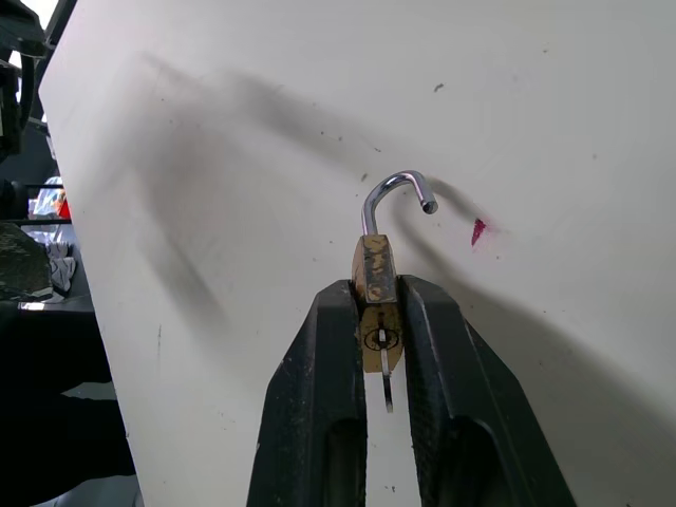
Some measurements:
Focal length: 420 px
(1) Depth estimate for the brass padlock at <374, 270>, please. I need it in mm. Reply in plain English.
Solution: Roughly 95 millimeters from the viewpoint.
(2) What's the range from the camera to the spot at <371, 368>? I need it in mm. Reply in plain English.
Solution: Depth: 95 millimeters.
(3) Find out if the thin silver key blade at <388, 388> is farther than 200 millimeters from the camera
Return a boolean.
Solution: false
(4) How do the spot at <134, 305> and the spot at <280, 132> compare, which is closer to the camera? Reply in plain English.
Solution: The spot at <280, 132>, by the look of it.
